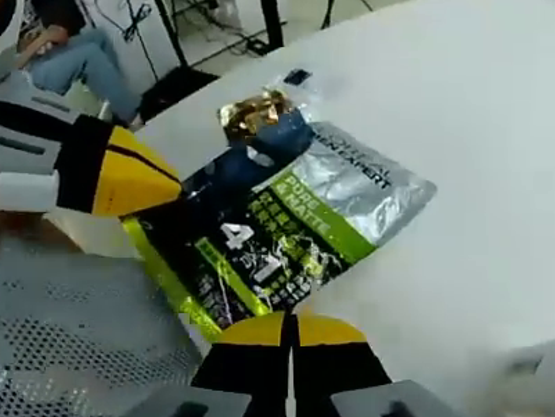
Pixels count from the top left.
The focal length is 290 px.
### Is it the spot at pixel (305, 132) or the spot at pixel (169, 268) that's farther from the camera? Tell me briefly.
The spot at pixel (305, 132).

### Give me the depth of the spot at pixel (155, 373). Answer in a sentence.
It's 13.5 centimetres away.

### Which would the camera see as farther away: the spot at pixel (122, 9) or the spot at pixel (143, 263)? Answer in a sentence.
The farther one is the spot at pixel (122, 9).

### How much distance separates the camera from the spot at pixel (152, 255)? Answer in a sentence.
The camera is 14.6 centimetres from the spot at pixel (152, 255).

